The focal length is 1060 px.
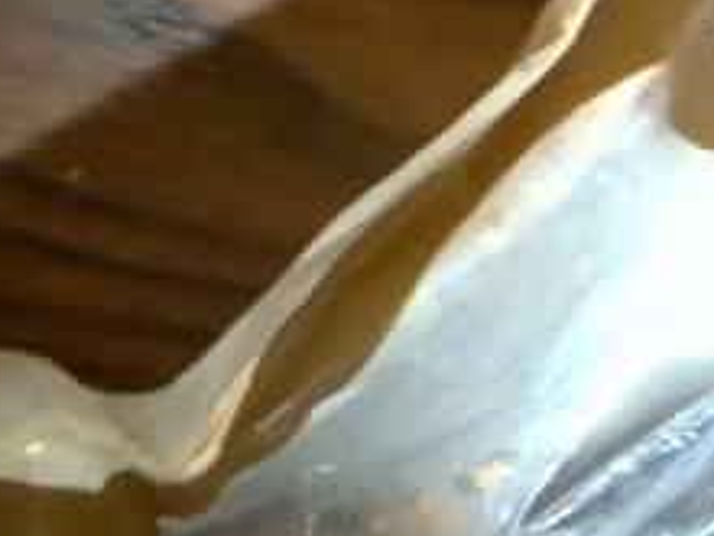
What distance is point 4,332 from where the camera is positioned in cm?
8.0

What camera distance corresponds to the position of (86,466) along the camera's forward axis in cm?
7.4

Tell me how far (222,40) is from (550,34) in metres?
0.027

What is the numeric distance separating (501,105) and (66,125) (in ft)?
0.111

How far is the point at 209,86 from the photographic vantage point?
3.14 inches

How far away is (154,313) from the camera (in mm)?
85

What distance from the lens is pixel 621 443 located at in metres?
0.100

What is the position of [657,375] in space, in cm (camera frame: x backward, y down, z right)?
(-9.8, 1.0, 2.6)

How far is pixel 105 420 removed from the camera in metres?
0.080

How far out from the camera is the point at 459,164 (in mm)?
84

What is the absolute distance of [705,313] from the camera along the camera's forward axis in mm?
98

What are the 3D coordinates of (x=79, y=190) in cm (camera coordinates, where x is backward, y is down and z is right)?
(-7.8, -0.6, -2.1)

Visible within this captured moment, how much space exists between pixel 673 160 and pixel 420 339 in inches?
1.00

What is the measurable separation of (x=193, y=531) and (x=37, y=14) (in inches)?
1.49

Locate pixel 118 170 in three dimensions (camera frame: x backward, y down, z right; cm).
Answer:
(-7.9, -0.7, -1.8)

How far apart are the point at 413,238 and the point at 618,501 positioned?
0.040m

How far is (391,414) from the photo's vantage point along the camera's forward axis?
0.081 meters
